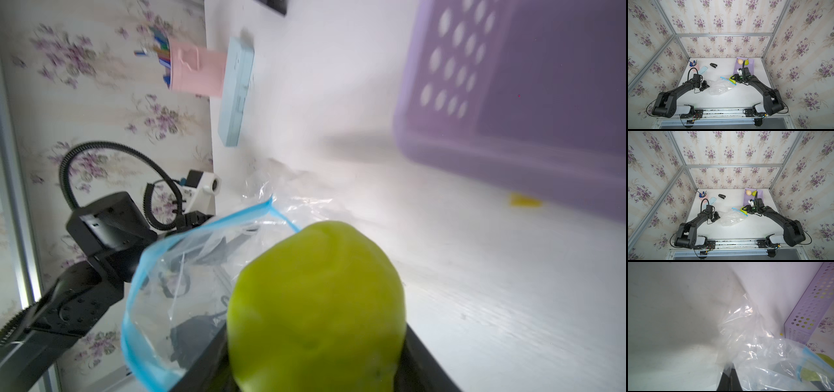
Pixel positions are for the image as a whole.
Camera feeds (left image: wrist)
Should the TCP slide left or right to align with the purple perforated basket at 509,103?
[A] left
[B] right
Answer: [B]
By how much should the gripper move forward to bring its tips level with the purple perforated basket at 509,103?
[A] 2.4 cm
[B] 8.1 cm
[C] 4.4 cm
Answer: [B]
